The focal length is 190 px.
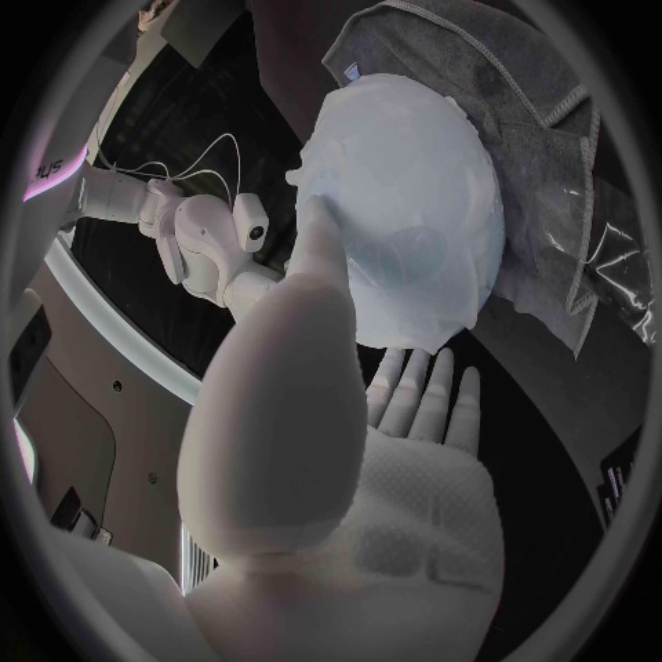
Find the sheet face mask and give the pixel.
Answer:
[402, 126]

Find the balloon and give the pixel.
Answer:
(415, 261)

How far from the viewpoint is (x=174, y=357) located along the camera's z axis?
131.9 cm
